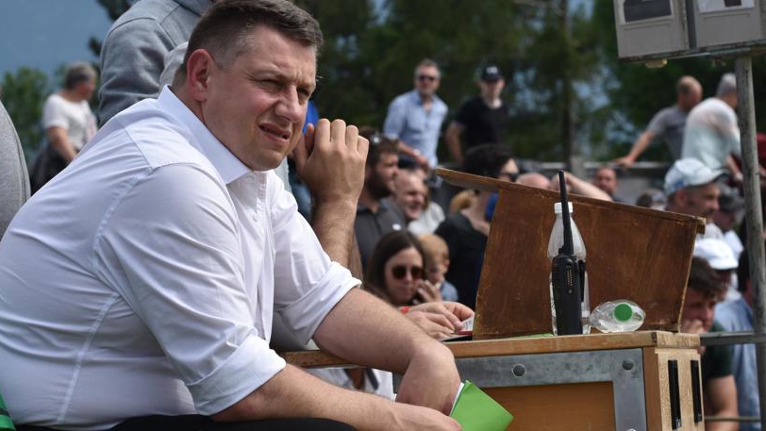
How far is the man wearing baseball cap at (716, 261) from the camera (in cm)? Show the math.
Edges: (698, 238), (735, 295)
Physical size ≈ 40.1 cm
Apparent size = √((735 − 698)² + (295 − 238)²) = 68 px
Focal length ≈ 1290 px
Distance = focal length × physical size / apparent size = 1290 × 40.1 / 68 = 760.7 cm
